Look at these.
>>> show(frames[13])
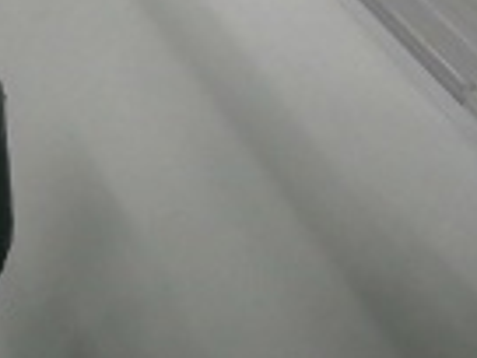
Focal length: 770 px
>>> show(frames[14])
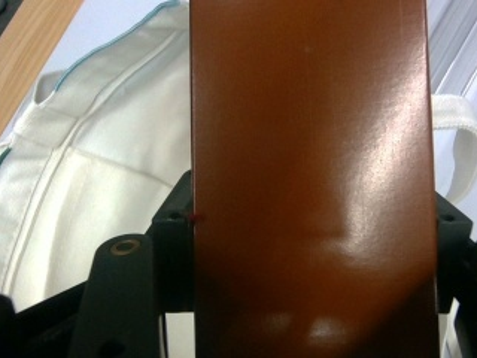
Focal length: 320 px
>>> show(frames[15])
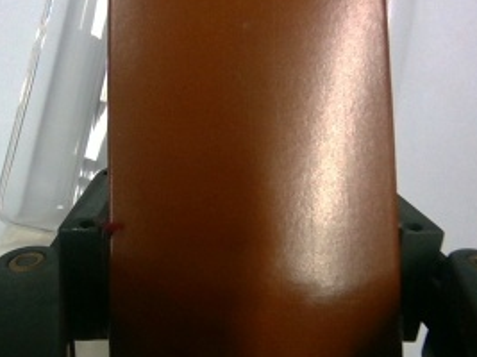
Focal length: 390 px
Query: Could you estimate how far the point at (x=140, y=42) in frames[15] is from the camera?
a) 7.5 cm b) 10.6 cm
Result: a
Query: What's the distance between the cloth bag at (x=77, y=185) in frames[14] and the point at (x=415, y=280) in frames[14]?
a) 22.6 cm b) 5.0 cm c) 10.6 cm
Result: a
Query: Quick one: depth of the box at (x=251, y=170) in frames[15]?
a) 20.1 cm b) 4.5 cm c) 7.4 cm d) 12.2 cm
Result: c
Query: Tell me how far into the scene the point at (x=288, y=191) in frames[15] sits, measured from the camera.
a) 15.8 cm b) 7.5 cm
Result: b
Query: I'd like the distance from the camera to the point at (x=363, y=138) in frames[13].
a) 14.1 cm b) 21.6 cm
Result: a
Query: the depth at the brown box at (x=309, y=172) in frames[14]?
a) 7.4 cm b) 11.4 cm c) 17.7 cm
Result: a
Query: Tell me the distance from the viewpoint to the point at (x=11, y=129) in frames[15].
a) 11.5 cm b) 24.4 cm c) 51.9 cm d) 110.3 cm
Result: b
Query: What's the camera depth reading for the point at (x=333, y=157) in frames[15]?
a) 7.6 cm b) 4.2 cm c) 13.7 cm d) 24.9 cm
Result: a
